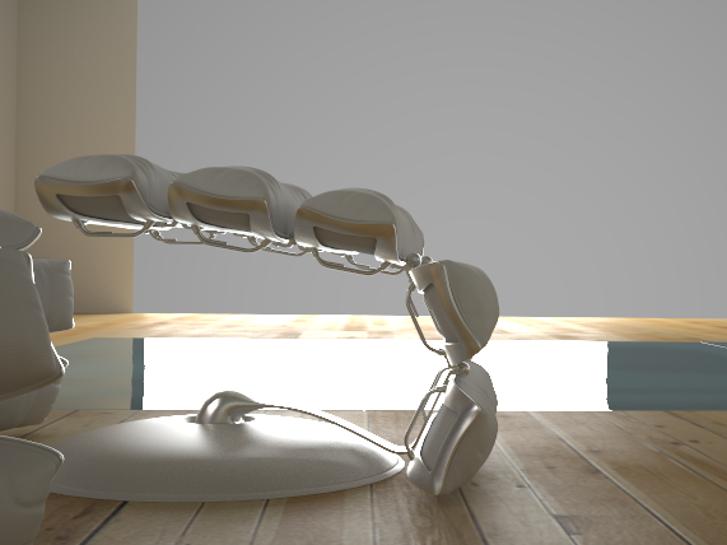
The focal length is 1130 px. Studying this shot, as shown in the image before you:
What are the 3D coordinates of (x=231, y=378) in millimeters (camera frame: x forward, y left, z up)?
(2999, 343, -278)

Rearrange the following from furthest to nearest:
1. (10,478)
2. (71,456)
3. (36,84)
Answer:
1. (36,84)
2. (71,456)
3. (10,478)

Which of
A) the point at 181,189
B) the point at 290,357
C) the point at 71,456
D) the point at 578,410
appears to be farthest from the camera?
the point at 290,357

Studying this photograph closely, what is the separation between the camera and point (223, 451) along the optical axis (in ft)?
4.93

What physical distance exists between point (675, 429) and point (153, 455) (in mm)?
1010

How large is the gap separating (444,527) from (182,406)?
122 cm

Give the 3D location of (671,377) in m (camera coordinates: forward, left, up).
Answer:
(3.08, -0.86, -0.29)

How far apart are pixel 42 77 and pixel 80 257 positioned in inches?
46.1

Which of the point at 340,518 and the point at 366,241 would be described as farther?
the point at 366,241

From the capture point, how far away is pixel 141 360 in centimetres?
357

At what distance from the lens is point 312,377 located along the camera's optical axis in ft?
9.98

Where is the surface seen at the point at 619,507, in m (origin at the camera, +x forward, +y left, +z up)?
(1.36, -0.31, -0.29)

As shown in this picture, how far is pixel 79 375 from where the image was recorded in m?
3.09

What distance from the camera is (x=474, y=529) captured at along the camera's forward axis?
1.25m

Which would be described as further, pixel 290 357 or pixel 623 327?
pixel 623 327

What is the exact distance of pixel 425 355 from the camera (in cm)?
385

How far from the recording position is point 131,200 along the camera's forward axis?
4.70 ft

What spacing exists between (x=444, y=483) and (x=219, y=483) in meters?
0.29

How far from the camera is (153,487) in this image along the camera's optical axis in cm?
143

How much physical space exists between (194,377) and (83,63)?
482cm

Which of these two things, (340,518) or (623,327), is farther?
(623,327)

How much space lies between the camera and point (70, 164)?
1.43 meters

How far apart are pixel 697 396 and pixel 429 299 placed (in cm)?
140
